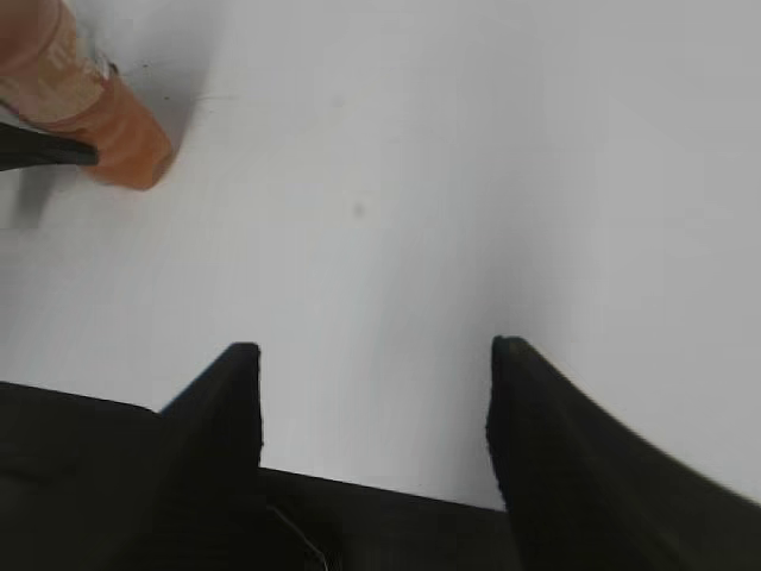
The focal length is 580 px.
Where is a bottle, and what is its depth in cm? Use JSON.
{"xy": [60, 83], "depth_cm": 30.1}
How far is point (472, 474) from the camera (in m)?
0.387
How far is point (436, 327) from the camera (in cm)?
41.1
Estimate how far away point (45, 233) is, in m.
0.424
